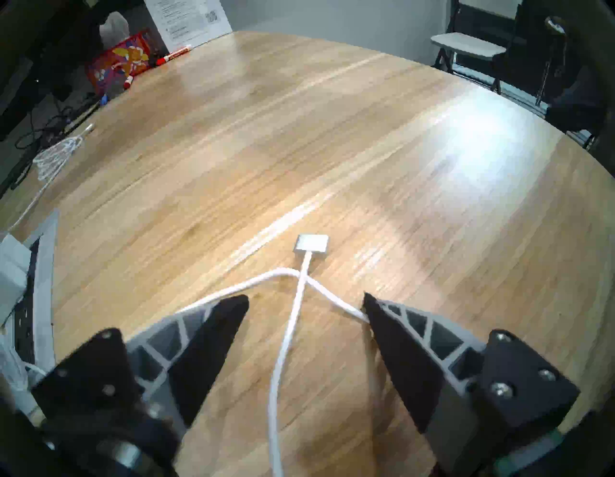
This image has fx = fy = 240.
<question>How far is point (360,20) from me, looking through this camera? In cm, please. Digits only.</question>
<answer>108.7</answer>
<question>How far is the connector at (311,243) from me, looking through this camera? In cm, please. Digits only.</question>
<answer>13.9</answer>
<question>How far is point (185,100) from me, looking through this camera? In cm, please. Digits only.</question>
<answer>33.6</answer>
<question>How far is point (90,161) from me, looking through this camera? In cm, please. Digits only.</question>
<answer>29.6</answer>
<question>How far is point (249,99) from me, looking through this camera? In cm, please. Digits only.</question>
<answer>28.4</answer>
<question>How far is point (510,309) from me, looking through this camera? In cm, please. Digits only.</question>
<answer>10.3</answer>
